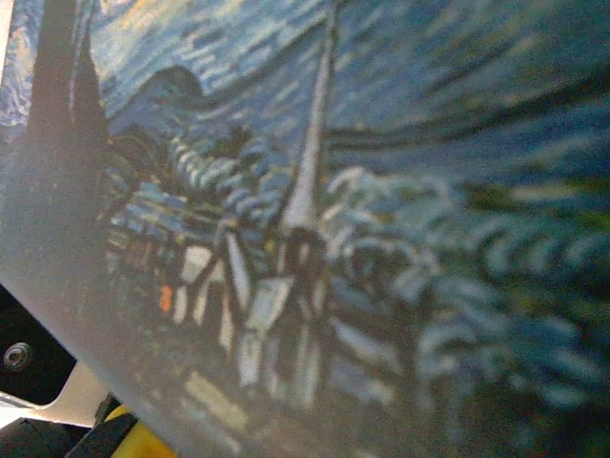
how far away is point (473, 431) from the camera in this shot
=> Roughly 2.2 inches.
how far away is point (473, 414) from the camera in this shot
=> Roughly 2.3 inches.
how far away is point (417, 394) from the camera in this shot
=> Roughly 2.5 inches.
